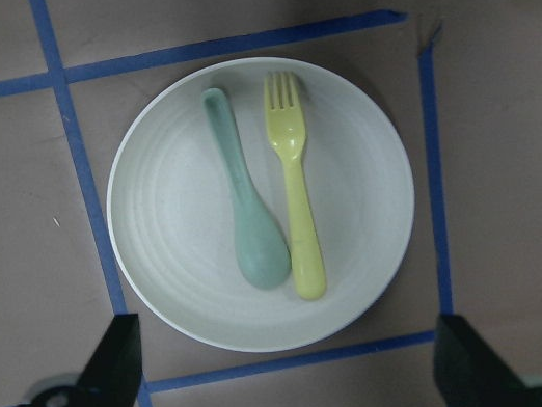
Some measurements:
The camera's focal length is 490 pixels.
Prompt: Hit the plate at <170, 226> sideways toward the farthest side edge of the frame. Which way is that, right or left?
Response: right

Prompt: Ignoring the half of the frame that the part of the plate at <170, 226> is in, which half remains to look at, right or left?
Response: right

